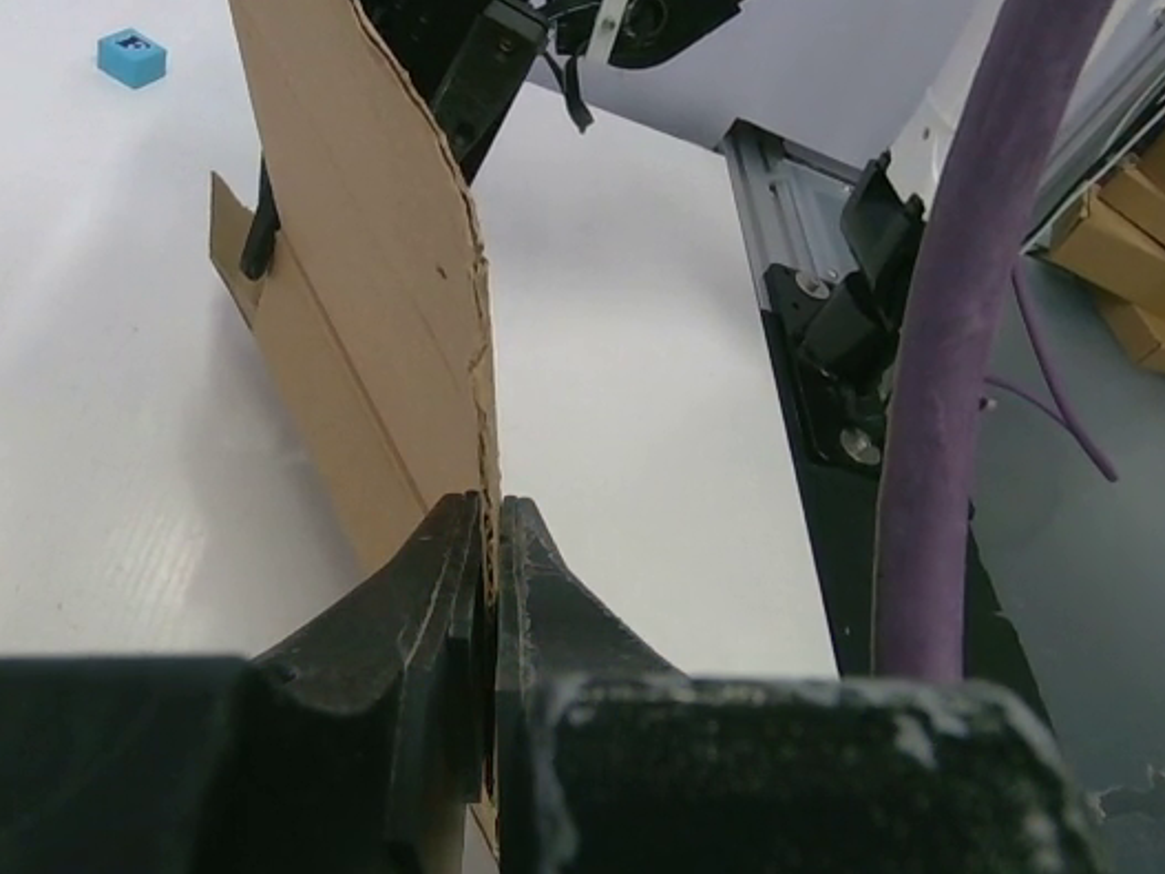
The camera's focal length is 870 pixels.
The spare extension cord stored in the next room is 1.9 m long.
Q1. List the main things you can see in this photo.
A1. There are dark gripper fingers, a piece of cardboard, a small blue block, a white table, a purple cable, black robot parts, a metal rail and some brown boxes.

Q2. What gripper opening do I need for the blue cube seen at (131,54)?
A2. 0.040 meters

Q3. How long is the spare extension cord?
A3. The spare extension cord is 1.9 m long.

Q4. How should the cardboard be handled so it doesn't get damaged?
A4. Grip it gently and move it slowly so that it doesn't crease or tear.

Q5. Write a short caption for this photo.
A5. Robot gripper holding a cardboard edge

